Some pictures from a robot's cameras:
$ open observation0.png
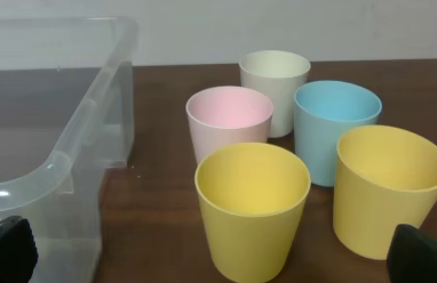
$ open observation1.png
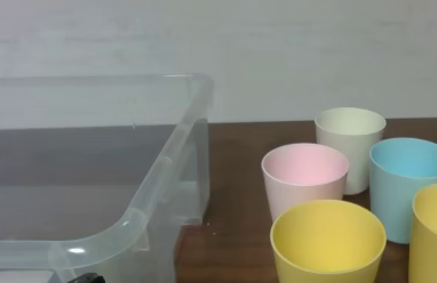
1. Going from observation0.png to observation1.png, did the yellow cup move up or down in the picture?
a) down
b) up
a
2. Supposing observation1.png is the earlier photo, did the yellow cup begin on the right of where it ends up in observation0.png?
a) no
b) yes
b
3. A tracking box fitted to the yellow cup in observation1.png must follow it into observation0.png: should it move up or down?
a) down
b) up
b
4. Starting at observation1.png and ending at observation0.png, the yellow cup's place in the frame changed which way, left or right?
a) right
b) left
b
